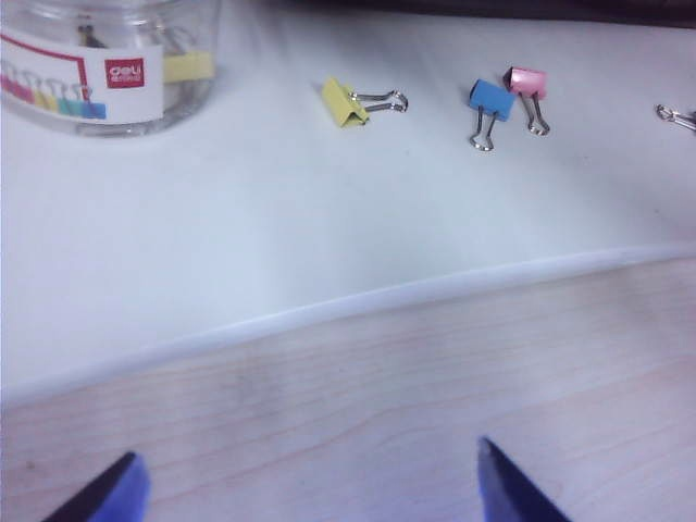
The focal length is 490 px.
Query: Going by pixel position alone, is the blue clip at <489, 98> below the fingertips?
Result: no
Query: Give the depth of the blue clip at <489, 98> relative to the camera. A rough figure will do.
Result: around 12 inches
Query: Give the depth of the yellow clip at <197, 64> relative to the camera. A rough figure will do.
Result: around 9 inches
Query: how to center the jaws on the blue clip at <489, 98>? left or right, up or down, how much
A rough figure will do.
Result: right: 3 inches; up: 1 inch
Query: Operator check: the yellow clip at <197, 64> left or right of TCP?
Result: left
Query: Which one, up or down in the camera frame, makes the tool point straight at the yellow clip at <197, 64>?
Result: up
